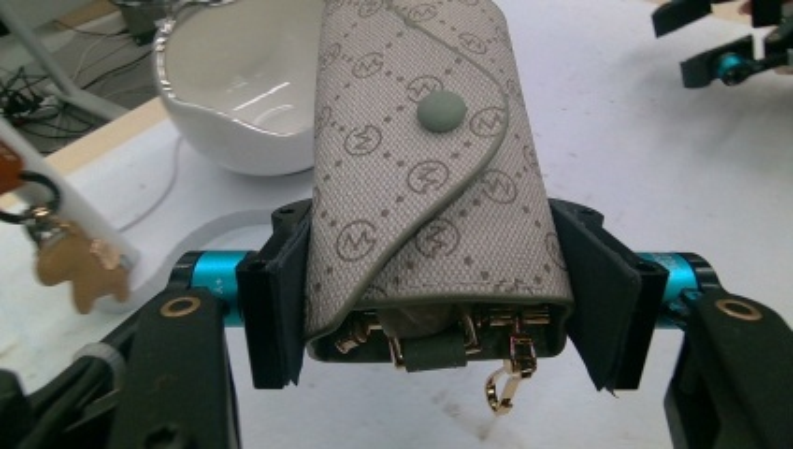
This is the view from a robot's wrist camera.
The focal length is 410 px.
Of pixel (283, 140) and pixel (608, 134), pixel (283, 140) is higher.
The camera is 21.7 cm above the table.
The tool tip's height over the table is 12.2 cm.
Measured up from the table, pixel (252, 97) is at 4.1 cm.
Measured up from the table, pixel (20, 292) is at 0.0 cm.
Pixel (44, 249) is 7.0 cm above the table.
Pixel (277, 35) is 6.9 cm above the table.
